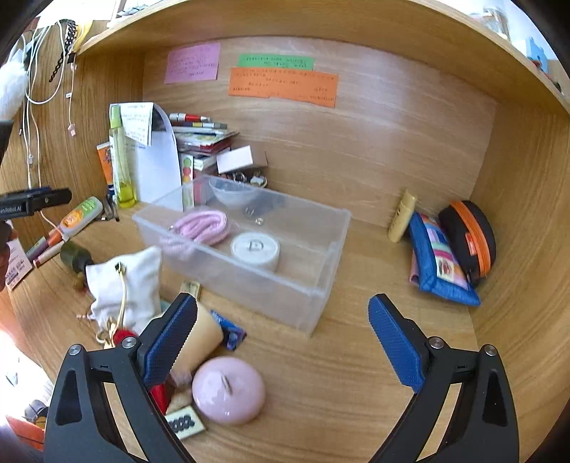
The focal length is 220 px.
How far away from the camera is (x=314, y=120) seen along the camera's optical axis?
0.35m

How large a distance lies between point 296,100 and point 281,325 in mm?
354

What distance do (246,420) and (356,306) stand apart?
0.613 ft

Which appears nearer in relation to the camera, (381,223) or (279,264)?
(279,264)

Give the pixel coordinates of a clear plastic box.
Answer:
(322, 285)

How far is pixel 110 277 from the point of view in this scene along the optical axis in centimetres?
16.8

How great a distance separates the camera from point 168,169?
0.34 meters

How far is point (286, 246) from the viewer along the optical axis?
1.108 feet

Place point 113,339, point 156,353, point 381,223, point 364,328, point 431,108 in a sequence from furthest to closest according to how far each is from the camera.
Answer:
point 381,223 → point 431,108 → point 364,328 → point 113,339 → point 156,353

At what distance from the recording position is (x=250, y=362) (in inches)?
7.37

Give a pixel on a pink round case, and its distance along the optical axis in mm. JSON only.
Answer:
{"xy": [228, 390], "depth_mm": 126}

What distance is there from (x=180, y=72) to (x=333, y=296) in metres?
0.52

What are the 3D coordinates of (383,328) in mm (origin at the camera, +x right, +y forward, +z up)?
(47, 87, -42)

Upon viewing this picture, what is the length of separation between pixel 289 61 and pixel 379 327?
0.40 metres

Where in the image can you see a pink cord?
(203,223)

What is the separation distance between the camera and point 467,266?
0.23 metres

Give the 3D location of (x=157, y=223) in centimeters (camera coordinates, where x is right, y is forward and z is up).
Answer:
(-17.5, 27.9, 2.0)

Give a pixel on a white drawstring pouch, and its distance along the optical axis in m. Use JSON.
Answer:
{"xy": [132, 281], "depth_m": 0.173}

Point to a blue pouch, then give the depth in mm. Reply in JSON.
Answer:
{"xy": [436, 264], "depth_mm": 244}

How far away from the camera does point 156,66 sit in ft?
1.09

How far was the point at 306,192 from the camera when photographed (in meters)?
0.42

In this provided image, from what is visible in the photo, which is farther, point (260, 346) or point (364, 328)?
point (364, 328)

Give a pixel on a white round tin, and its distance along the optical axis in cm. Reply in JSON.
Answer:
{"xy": [255, 249], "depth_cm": 27.6}
